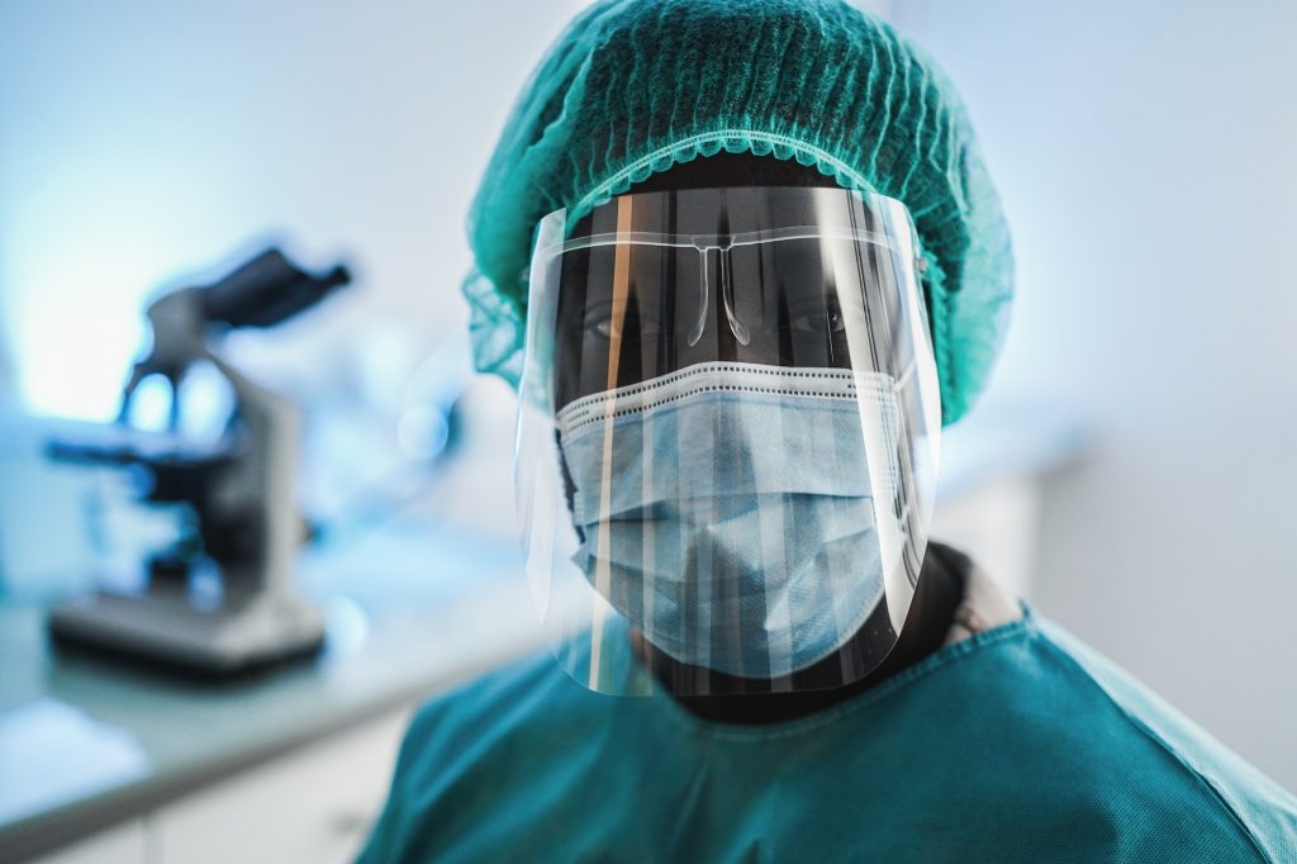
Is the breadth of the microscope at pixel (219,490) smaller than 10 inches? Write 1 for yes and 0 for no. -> 1
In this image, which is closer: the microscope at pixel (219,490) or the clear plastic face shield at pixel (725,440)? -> The clear plastic face shield, I think.
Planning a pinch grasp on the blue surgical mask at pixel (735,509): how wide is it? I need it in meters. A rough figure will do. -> 0.15 meters or so.
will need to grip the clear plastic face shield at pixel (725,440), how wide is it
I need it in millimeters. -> Best guess: 229 millimeters.
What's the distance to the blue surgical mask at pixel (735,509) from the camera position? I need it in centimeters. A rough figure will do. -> I'd say 53 centimeters.
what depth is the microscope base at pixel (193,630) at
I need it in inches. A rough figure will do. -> 35 inches from the camera.
